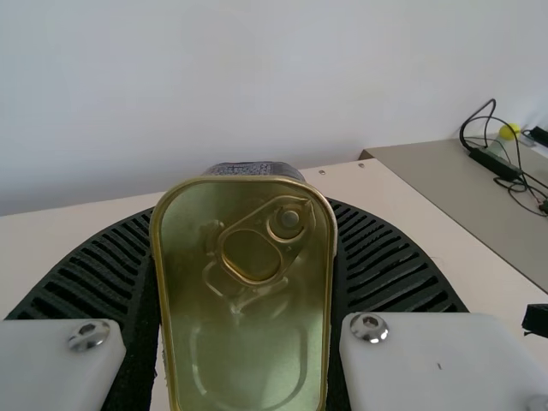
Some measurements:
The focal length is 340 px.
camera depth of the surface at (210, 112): 52.2 cm.
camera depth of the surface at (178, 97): 47.4 cm.
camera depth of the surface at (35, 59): 35.1 cm.
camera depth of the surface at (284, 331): 10.8 cm.
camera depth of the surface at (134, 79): 42.3 cm.
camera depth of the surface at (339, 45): 59.2 cm.
